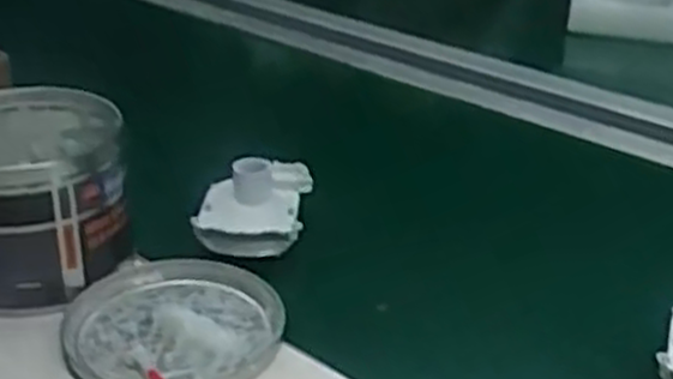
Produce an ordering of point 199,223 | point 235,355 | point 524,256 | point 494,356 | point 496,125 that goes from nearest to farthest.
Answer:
1. point 235,355
2. point 199,223
3. point 496,125
4. point 524,256
5. point 494,356

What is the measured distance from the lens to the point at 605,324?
3.445ft

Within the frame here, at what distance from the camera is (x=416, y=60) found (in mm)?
968

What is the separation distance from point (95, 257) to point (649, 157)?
49.9cm

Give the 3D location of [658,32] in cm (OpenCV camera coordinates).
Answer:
(37.2, -18.1, 113.5)

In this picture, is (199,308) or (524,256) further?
(524,256)

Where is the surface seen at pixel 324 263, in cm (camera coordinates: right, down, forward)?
(-1.5, 9.1, 118.1)

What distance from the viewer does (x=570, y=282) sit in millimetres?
1042

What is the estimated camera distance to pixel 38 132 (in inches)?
25.30

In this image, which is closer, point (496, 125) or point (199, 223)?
point (199, 223)

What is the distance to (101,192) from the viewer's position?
56.9 cm

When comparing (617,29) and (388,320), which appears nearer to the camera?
(617,29)

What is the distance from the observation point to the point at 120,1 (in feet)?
4.016

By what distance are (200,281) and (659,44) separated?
74.1 centimetres

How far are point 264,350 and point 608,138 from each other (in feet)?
1.426

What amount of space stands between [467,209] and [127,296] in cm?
59.1

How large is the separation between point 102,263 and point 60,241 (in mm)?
36

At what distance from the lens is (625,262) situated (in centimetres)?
98.3

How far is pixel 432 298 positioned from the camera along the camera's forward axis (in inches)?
47.41

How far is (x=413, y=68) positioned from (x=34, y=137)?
0.412 meters

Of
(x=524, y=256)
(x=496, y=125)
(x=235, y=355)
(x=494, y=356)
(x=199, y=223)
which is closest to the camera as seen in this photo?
(x=235, y=355)

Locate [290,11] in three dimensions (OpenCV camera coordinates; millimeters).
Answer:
(-52, -204, 1104)

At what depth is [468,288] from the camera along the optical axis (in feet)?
3.894
